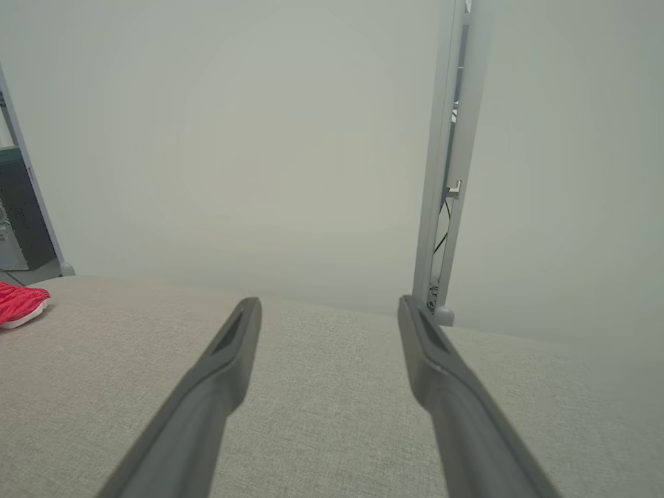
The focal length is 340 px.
> Who's farther from the camera here, the spot at pixel 538,231 or the spot at pixel 321,476?
spot at pixel 538,231
> What distance is there between the spot at pixel 68,301 and the spot at pixel 474,185? (Unit: inches) Digits only.
27
> What is the depth value of the spot at pixel 157,236? (Unit: inches) Digits only.
33
